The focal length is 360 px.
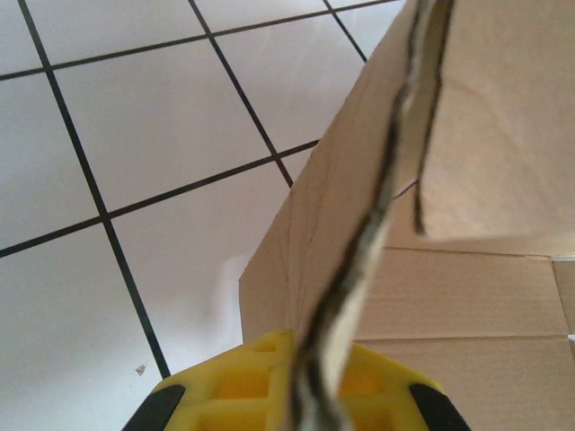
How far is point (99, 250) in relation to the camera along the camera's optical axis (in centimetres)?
17.4

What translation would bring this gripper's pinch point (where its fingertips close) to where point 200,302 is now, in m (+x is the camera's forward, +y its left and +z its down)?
(0.081, 0.043, 0.008)

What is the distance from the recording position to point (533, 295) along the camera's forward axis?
0.23 m

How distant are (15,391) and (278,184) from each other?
0.507 feet

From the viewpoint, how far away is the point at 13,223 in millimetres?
170

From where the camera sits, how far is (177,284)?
0.18 metres

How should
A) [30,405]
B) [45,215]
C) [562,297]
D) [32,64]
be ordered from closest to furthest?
[30,405] < [45,215] < [32,64] < [562,297]

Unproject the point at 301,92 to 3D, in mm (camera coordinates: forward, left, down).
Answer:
(236, -10, -83)

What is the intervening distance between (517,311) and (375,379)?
204mm

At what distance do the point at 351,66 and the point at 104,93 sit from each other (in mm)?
165

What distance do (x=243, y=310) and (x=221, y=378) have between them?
10.3cm

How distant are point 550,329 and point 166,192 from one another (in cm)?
24.8

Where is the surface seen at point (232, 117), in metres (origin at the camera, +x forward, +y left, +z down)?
(0.218, 0.033, -0.062)

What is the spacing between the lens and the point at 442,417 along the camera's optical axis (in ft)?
0.18

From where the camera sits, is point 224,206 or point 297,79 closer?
point 224,206

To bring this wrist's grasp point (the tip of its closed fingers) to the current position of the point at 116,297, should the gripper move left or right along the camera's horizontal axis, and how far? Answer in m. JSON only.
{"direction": "left", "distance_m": 0.082}

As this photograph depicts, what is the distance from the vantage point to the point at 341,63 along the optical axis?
25.3cm

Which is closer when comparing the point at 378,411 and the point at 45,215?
the point at 378,411

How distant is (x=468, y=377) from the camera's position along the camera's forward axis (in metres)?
0.20

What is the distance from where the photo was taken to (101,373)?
156mm

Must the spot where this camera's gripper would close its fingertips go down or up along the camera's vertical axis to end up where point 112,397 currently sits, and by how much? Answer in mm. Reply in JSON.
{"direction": "down", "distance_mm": 44}

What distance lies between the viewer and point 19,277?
0.16 m

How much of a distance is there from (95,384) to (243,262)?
0.09m

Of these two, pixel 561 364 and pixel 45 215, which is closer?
pixel 45 215

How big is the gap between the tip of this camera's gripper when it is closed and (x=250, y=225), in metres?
0.11

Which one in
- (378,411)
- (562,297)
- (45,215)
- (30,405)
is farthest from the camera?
(562,297)

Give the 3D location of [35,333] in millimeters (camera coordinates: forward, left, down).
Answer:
(156, 111, 51)
